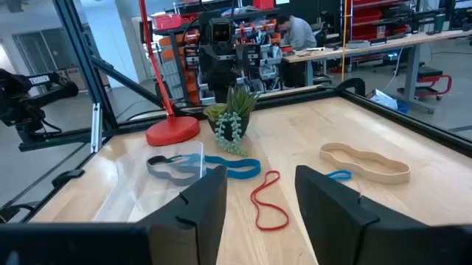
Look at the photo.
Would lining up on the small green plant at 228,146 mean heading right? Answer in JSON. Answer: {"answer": false}
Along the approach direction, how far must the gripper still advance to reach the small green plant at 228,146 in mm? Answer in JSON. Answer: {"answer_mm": 378}
